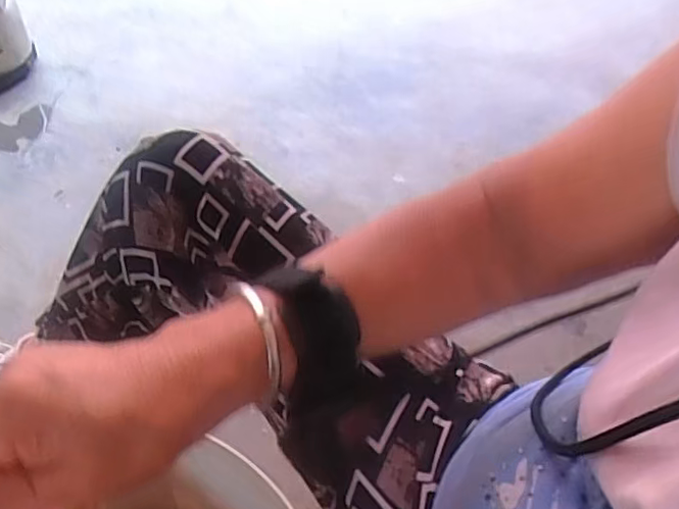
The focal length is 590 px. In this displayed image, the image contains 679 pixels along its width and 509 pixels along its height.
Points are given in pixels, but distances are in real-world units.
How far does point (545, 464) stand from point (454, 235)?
0.408ft

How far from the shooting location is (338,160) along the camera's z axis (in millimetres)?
1078

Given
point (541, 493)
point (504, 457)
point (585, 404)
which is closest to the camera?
point (585, 404)

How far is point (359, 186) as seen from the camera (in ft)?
3.445

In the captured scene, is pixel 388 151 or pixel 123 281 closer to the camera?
pixel 123 281

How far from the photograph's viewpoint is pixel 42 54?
4.024 ft

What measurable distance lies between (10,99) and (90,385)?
114.9 cm

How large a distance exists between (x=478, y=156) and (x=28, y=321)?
81.1 cm

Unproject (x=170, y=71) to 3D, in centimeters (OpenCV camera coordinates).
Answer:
(-36.4, -39.1, 125.2)

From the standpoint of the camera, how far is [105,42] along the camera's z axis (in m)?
1.258

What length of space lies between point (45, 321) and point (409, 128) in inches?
32.33

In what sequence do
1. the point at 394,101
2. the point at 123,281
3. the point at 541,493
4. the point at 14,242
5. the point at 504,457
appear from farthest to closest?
the point at 394,101 → the point at 14,242 → the point at 123,281 → the point at 504,457 → the point at 541,493

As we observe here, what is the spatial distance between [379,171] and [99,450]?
0.896 meters

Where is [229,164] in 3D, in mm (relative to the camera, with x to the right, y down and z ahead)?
(-85, -69, 451)

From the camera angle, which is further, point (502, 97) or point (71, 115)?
point (502, 97)

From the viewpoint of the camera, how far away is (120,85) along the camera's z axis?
1.177 metres

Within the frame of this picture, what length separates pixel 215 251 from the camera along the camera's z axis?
0.432 m

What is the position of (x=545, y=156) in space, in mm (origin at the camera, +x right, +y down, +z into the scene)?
(101, -48, 305)

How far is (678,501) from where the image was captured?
0.201 m

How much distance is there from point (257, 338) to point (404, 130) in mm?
962

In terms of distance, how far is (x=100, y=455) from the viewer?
227 millimetres

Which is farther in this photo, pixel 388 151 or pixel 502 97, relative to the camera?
pixel 502 97
